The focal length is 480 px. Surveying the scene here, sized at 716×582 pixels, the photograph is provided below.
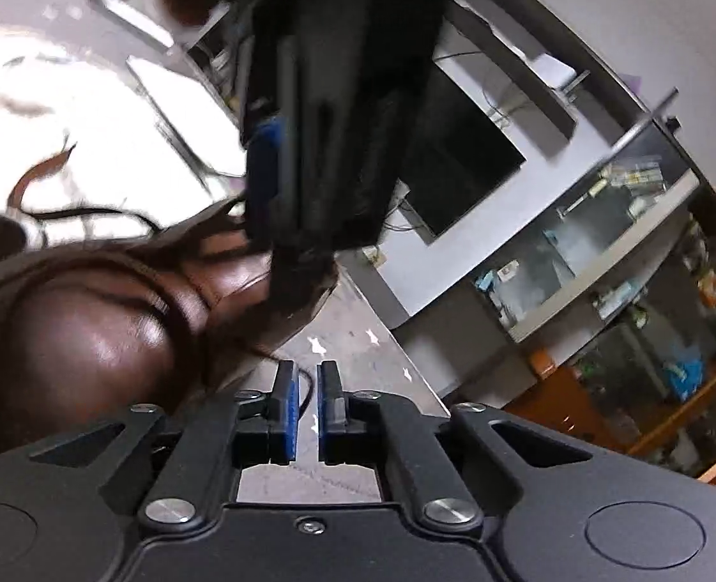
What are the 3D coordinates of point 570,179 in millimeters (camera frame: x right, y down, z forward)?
(1043, -520, 2107)

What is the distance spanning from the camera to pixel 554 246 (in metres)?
1.943

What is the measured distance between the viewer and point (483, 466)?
75mm

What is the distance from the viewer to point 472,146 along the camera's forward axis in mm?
2236

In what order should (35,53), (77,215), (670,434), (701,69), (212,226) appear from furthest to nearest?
1. (670,434)
2. (701,69)
3. (35,53)
4. (77,215)
5. (212,226)

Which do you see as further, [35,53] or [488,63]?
[488,63]

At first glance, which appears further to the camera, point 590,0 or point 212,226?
point 590,0

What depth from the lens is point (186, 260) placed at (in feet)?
0.593

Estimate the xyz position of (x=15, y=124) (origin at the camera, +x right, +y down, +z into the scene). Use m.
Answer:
(-0.229, -0.110, 0.245)

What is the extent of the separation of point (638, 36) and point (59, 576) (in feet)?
8.164

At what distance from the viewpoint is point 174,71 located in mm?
602

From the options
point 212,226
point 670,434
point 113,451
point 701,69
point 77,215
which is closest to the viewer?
point 113,451

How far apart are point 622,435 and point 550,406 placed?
19.56 inches

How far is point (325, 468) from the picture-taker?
0.318 metres

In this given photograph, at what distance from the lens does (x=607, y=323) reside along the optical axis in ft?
6.683

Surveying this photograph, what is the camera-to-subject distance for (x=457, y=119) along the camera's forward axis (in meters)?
2.246

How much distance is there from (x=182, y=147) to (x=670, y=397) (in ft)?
8.700

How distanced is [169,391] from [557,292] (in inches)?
75.40

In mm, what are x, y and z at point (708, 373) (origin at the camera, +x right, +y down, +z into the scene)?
(1909, 480, 2045)

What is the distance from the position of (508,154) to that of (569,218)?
1.608 ft

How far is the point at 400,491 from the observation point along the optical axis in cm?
6.8

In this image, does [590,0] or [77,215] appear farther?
[590,0]

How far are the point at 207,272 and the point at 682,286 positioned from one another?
2.582m
